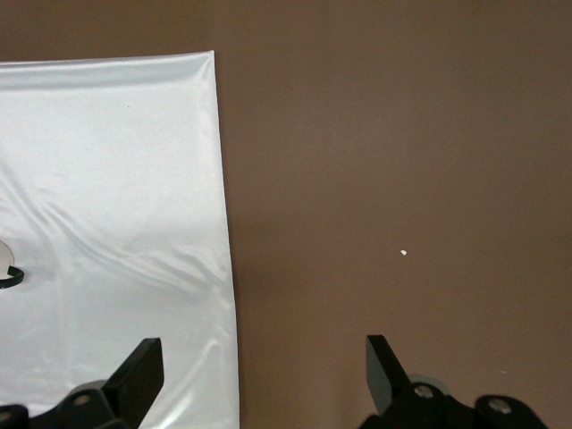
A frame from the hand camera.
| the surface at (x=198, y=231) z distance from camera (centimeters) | 59 |
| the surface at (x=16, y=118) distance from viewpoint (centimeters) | 57 |
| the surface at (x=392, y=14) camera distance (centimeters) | 56 |
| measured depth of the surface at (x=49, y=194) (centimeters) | 58 |
